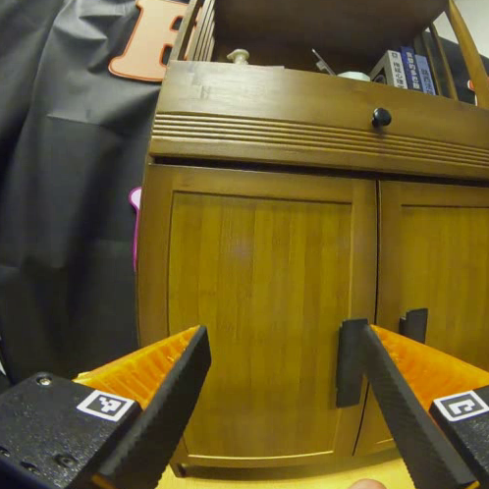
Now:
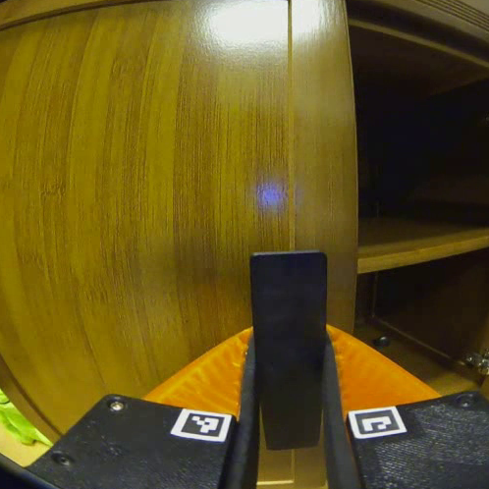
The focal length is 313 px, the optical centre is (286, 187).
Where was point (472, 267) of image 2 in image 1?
hidden
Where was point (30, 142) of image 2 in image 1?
[226, 268]
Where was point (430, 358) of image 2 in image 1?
hidden
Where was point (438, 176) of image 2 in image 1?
hidden
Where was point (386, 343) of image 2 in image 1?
hidden
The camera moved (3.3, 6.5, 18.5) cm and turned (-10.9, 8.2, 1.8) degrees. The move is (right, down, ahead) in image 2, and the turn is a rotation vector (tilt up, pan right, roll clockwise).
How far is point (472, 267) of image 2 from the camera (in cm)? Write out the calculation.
In image 1: hidden, so can't triangulate
Estimated depth ≈ 36.4 cm
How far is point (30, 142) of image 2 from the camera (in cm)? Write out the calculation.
In image 1: (226, 268)
Lens distortion: too large to triangulate
Estimated depth ≈ 12.6 cm
